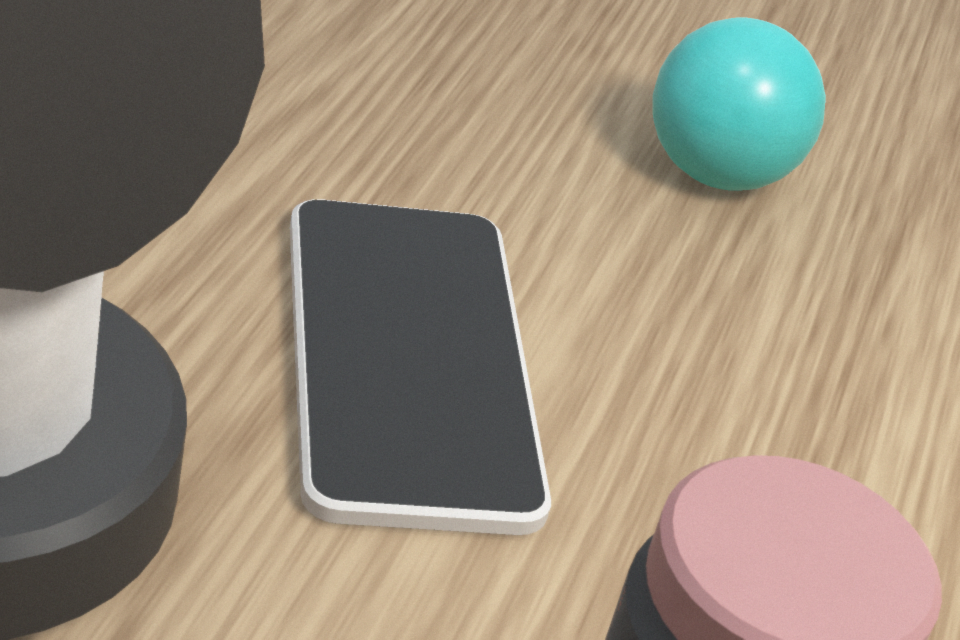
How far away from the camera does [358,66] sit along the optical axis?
27.41 inches

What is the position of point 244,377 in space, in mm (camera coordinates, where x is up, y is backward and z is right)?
(-17, -548, -68)

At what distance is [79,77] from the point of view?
14.69 inches

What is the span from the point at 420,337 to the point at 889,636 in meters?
0.241

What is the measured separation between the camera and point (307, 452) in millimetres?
517

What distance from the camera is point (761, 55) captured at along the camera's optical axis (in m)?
0.640

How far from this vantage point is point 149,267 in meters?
0.580

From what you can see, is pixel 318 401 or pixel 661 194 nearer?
pixel 318 401

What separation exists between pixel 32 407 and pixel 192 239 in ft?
0.524

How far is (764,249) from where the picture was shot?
0.653m

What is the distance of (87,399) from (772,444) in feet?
0.700

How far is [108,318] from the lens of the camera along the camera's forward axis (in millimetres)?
503

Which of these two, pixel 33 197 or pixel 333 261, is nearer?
pixel 33 197

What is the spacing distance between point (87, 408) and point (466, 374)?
12.9 cm

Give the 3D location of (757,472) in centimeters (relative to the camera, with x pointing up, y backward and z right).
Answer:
(-3.0, -37.8, 5.5)

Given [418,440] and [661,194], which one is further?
[661,194]

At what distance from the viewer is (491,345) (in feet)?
1.865
